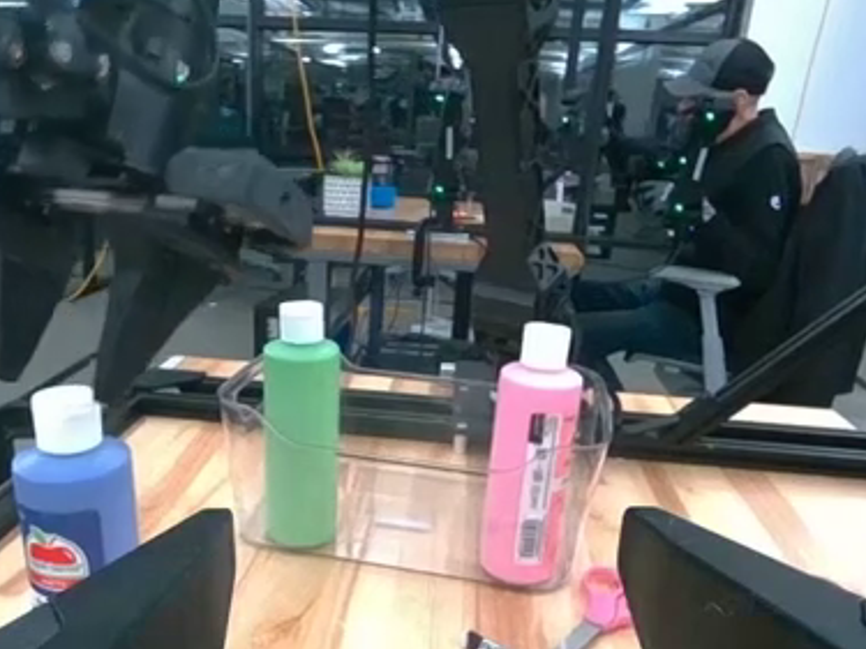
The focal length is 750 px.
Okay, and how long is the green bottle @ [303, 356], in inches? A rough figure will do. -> 6 in
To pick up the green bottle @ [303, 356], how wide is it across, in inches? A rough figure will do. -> 2 in
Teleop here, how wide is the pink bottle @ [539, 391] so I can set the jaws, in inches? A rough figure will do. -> 2 in
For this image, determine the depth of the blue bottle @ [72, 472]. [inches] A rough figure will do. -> 12 in
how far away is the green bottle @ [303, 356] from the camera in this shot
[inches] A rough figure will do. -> 18 in
